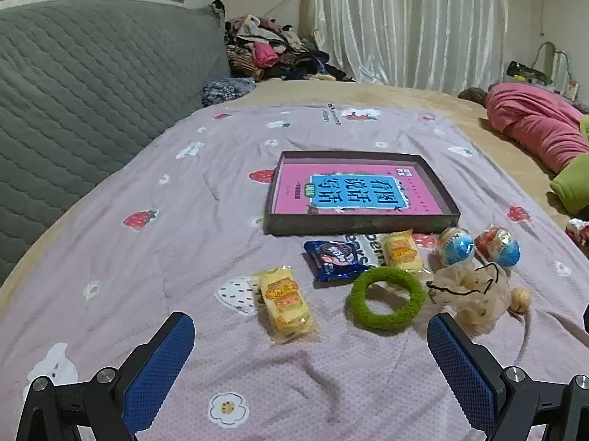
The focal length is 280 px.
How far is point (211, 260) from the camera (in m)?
0.352
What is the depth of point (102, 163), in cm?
57.7
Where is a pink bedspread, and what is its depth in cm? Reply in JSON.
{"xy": [527, 123], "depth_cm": 72.0}
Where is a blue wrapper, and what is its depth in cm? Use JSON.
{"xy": [336, 259], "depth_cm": 33.5}
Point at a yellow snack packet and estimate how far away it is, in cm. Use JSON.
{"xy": [291, 319], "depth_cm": 26.5}
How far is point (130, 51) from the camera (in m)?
0.632
